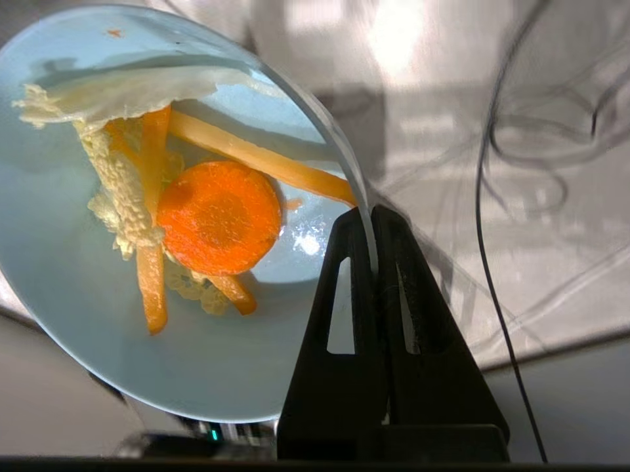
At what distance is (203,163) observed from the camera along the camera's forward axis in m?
0.12

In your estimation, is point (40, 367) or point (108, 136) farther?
point (40, 367)

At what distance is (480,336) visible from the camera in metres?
0.84

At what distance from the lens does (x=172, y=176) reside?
118 millimetres

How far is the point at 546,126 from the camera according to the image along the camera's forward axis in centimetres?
52.0

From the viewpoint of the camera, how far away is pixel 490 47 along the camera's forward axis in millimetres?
467

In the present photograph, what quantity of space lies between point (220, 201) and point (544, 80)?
0.50m

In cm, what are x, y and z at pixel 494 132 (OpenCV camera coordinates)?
(23.2, -13.4, 53.8)

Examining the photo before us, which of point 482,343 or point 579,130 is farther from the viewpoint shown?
point 482,343

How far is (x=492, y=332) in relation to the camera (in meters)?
0.82

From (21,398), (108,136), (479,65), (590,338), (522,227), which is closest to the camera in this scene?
(108,136)

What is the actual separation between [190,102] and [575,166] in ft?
1.92

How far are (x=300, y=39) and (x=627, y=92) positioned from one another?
1.261 ft

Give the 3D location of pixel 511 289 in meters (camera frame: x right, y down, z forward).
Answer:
(0.344, 0.094, 0.725)

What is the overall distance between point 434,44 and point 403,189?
211mm

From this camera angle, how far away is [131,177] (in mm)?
112

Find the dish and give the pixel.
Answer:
(44, 249)

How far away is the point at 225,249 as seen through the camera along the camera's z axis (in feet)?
0.40
